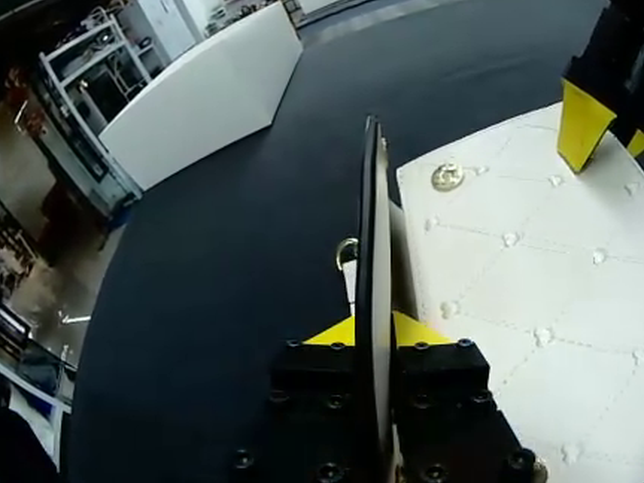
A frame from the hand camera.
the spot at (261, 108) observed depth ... 427 mm.
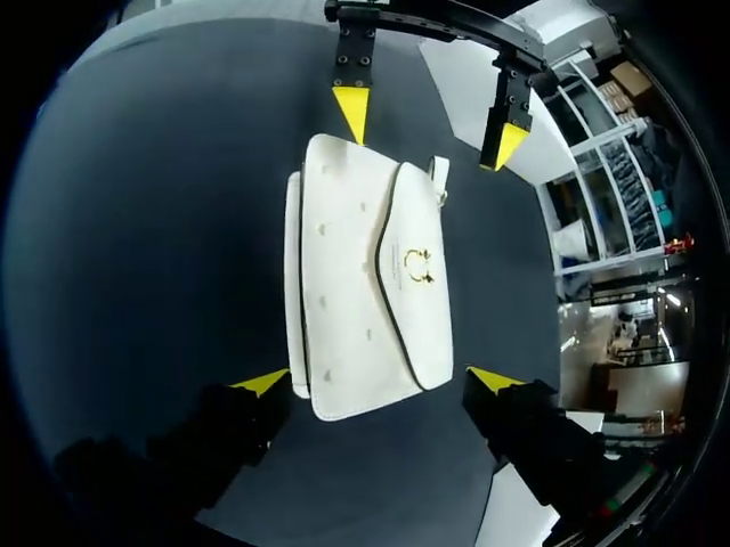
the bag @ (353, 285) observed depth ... 155 mm.
